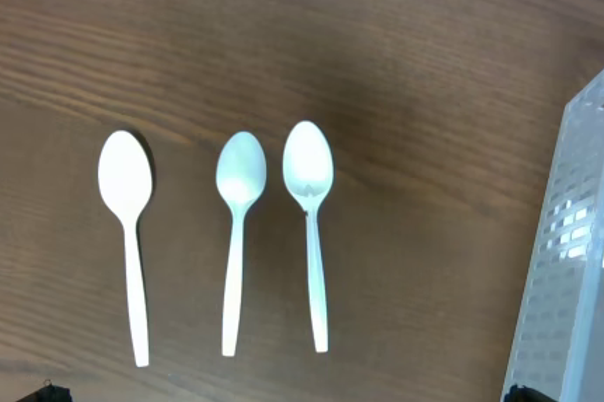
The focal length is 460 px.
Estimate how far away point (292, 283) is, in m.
0.333
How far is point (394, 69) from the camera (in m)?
0.372
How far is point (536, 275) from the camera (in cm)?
33.1
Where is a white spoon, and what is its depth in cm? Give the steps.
Location: (126, 174)
Endpoints: (119, 130), (145, 364)
Span in the image = √((145 − 119)² + (364 − 130)²) = 235 px
Actual span ≈ 17.1 cm
Depth = focal length × actual span ÷ span in the image = 460 × 17.1 ÷ 235 = 33.5 cm
